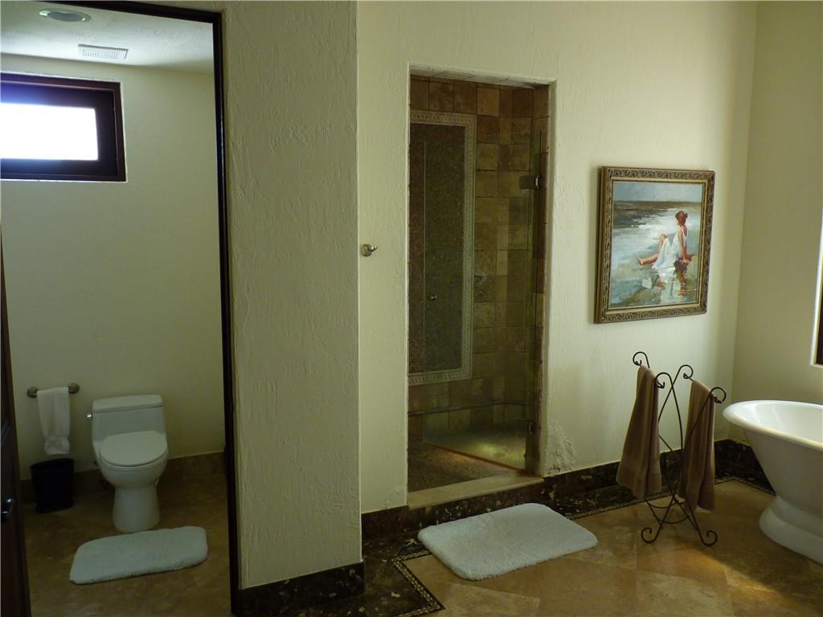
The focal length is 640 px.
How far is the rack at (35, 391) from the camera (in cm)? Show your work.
Endpoints: (26, 393), (80, 388)
True span ≈ 32.0 cm
Span in pixels = √((80 − 26)² + (393 − 388)²) = 54 px
Distance = focal length × true span ÷ span in pixels = 640 × 32.0 ÷ 54 = 379.3 cm
